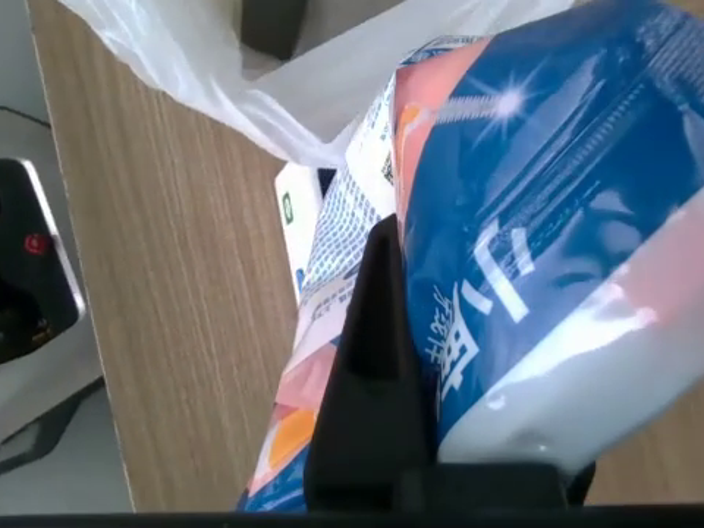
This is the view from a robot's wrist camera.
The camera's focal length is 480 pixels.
Is the point at x=354, y=333 more distant from the camera than 11 centimeters? Answer yes or no.

No.

The point at x=370, y=53 or the point at x=232, y=181: which one is farther away from the camera?

The point at x=232, y=181.

I'd like to know the distance between the point at x=370, y=53 and the point at x=294, y=144.

6.6 centimeters.

